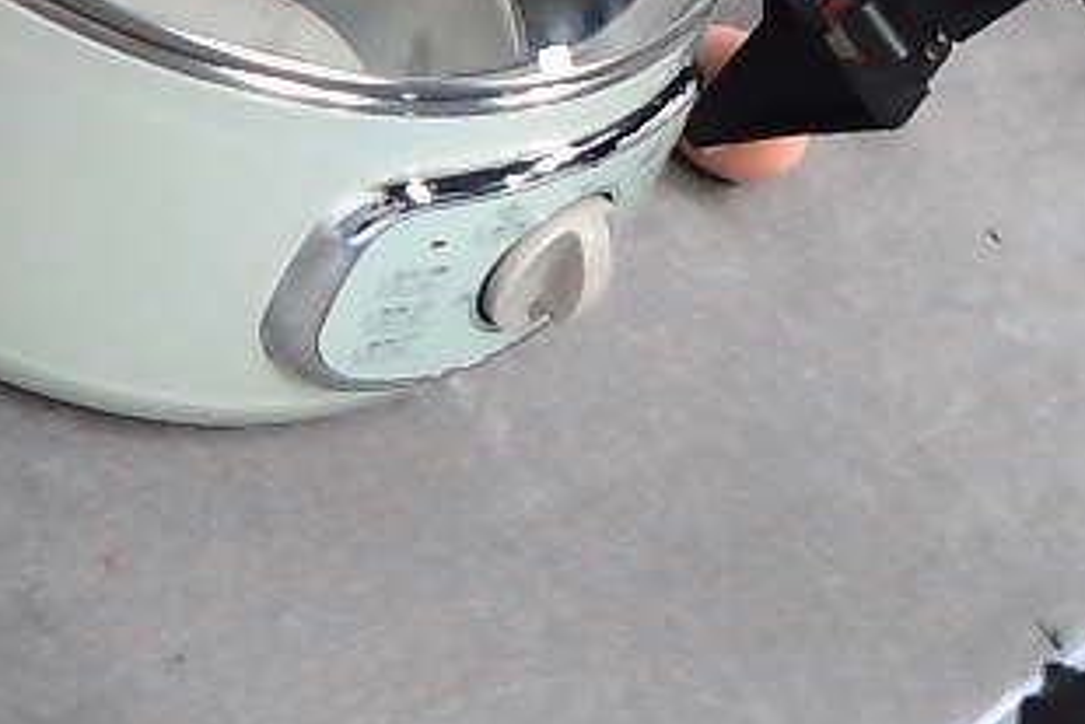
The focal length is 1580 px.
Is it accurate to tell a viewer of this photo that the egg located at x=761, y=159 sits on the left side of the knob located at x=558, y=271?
no
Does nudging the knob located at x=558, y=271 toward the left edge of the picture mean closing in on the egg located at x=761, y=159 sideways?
no
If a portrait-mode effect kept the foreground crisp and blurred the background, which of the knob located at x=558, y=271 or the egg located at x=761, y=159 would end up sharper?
the knob
